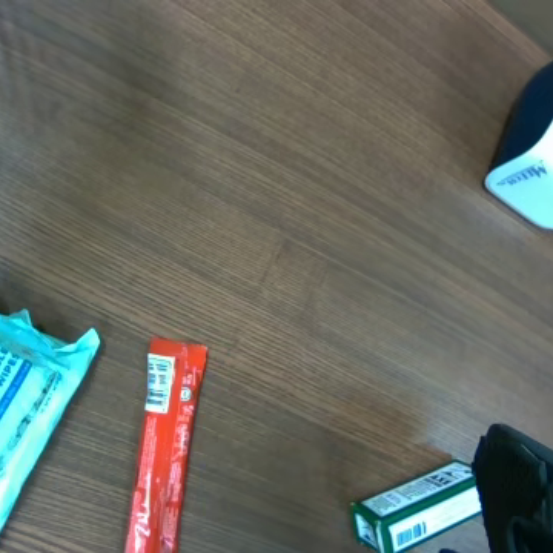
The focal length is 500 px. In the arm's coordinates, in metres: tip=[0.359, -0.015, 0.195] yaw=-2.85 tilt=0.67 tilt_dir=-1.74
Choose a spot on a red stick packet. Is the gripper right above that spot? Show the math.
Red stick packet: pixel (177, 360)
Going straight down, the gripper lands at: (111, 379)
Offset right in the image ≈ 0.037 m
Offset up in the image ≈ 0.011 m
Image right, in the arm's axes = (cos(yaw), sin(yaw)) = (cos(-2.85), sin(-2.85)) = (-0.958, -0.287)
Image up, in the arm's axes = (-sin(yaw), cos(yaw)) = (0.287, -0.958)
Move = offset right · image right + offset up · image up = 0.037 · (-0.958, -0.287) + 0.011 · (0.287, -0.958) = (-0.032, -0.021) m
Target = tip + move = (0.359, -0.015) + (-0.032, -0.021) = (0.327, -0.036) m
Length of the move = √((-0.032)² + (-0.021)²) = 0.038 m
Lined up (within 0.02 m)? 0.038 ≥ 0.02, so no
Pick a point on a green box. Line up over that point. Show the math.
Green box: pixel (423, 507)
Going straight down, the gripper lands at: (111, 379)
Offset right in the image ≈ 0.194 m
Offset up in the image ≈ -0.081 m
Image right, in the arm's axes = (cos(yaw), sin(yaw)) = (cos(-2.85), sin(-2.85)) = (-0.958, -0.287)
Image up, in the arm's axes = (-sin(yaw), cos(yaw)) = (0.287, -0.958)
Move = offset right · image right + offset up · image up = 0.194 · (-0.958, -0.287) + (-0.081) · (0.287, -0.958) = (-0.209, 0.022) m
Target = tip + move = (0.359, -0.015) + (-0.209, 0.022) = (0.150, 0.007) m
Length of the move = √((-0.209)² + 0.022²) = 0.210 m
Lined up before moving (within 0.02 m)? 0.210 ≥ 0.02, so no
